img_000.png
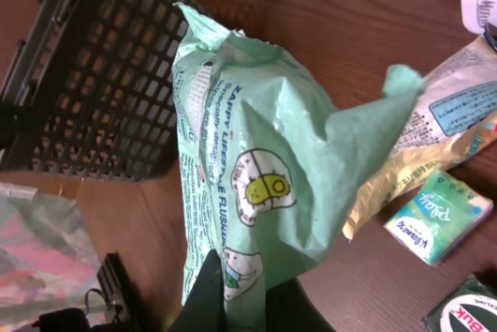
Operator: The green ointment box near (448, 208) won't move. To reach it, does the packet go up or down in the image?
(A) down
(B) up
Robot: A
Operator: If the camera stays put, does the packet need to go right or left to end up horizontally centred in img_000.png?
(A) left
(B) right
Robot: A
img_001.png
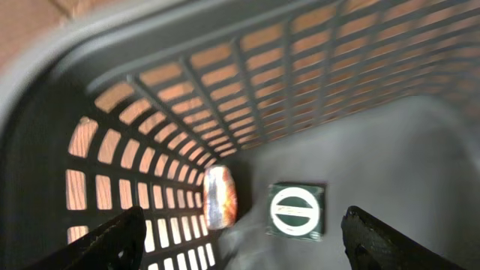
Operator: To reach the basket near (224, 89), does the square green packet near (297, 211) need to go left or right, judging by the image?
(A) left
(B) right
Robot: A
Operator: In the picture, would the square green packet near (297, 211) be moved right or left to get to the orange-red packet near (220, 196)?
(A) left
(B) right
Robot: A
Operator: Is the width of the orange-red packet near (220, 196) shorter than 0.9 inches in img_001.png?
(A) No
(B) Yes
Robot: A
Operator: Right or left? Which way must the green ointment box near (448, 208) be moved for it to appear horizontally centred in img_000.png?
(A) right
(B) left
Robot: B
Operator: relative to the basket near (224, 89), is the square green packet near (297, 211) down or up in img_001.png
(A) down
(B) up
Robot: A
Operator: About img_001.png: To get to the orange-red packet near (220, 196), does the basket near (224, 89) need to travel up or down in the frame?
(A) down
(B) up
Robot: A
